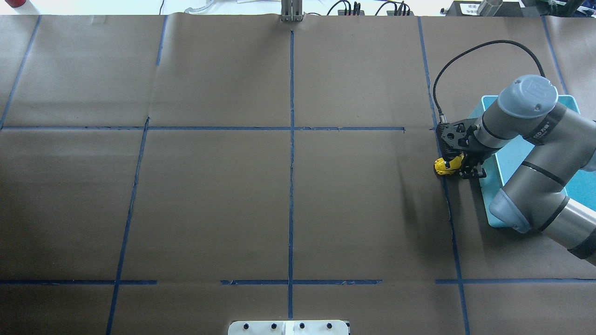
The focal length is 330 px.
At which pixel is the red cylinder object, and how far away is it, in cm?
(12, 3), 117.2 cm
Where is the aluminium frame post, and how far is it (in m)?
(291, 10), 0.992 m
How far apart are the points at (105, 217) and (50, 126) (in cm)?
32.3
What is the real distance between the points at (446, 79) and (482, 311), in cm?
62.7
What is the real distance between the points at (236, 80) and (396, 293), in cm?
71.2
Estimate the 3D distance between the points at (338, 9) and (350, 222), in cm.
80.4
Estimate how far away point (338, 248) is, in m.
0.79
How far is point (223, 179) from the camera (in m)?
0.85
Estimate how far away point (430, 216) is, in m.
0.82
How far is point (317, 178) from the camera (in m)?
0.85
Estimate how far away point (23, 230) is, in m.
0.79
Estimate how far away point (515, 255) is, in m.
0.79
